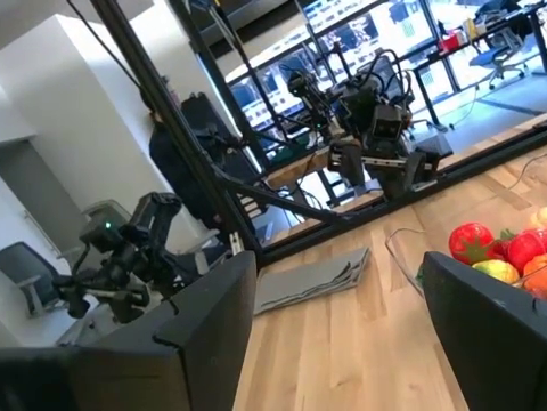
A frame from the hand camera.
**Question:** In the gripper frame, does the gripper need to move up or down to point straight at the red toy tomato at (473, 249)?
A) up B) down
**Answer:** B

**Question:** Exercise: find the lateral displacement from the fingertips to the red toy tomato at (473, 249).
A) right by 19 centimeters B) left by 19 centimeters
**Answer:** A

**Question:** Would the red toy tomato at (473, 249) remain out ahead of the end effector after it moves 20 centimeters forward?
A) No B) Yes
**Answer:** B

